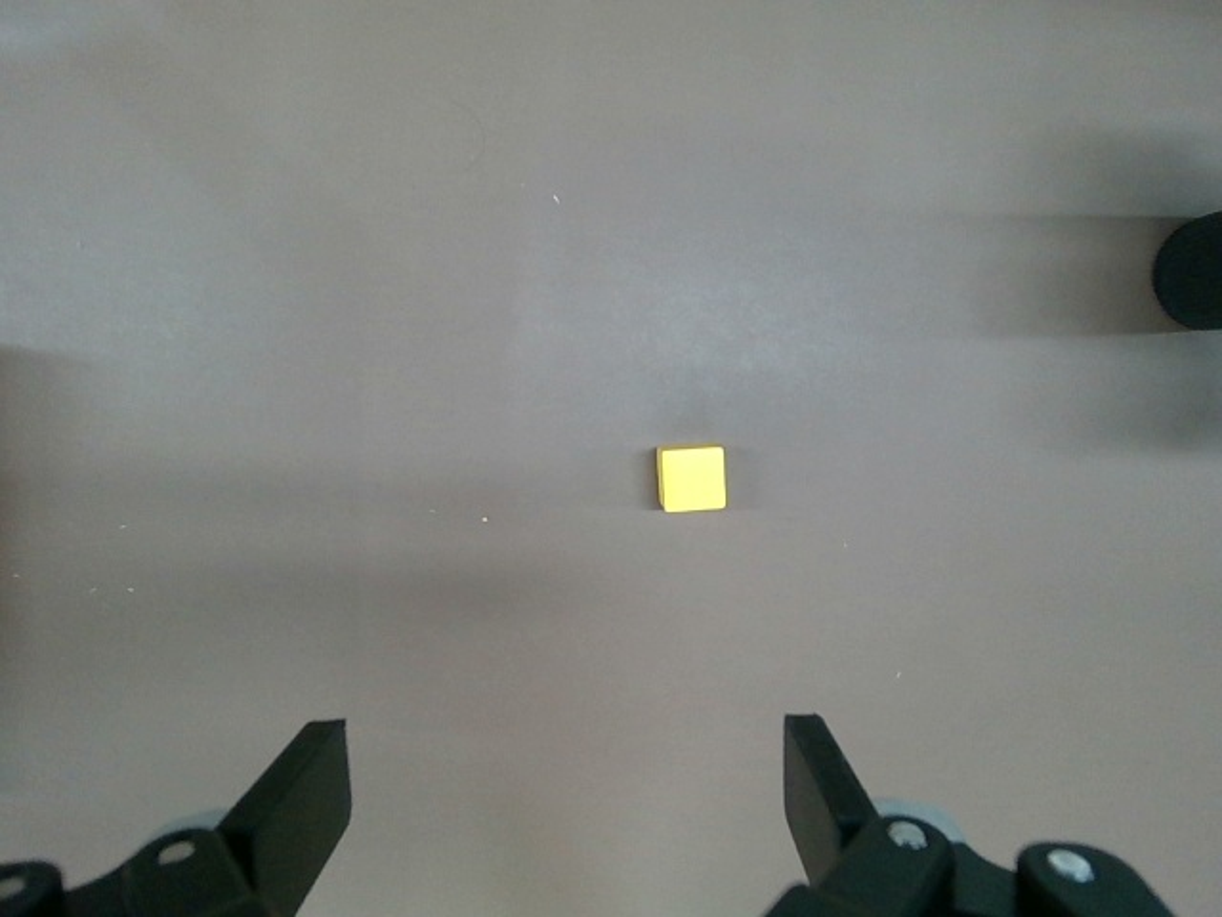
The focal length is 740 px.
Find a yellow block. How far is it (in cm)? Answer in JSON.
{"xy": [690, 469], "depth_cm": 58.7}
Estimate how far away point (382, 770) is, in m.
0.655
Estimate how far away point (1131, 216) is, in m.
0.622
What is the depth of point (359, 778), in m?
0.655
